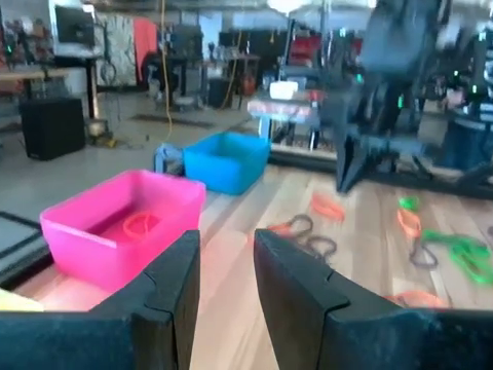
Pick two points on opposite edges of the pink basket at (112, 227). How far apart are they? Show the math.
Physical size ≈ 19.4 cm
Edge pixels: (56, 261), (205, 190)
Size in pixels = √((205 - 56)² + (261 - 190)²) = 165 px
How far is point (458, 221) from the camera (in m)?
0.527
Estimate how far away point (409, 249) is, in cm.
44.6
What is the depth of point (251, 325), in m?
0.311
